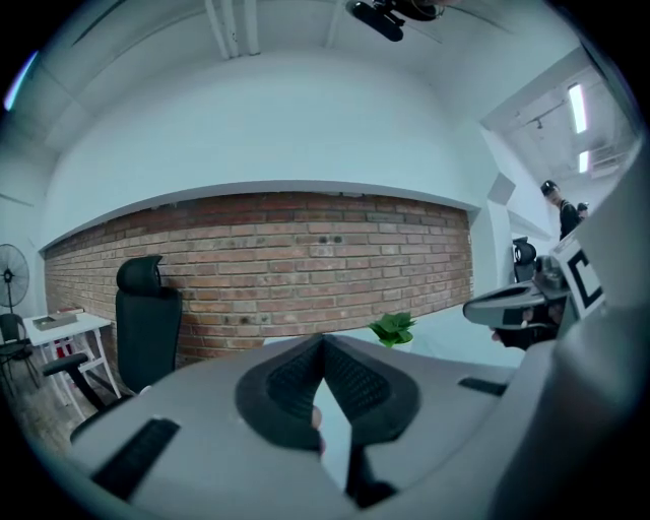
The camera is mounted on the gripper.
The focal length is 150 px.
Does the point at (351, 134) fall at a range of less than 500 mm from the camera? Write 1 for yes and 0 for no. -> 0
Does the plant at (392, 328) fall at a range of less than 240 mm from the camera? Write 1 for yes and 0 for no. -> 0
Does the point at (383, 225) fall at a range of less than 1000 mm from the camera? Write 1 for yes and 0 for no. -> 1
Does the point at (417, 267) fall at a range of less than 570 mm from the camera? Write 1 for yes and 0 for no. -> 0
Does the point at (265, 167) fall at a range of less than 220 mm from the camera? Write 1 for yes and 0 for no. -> 0
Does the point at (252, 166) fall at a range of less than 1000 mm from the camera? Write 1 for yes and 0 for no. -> 1
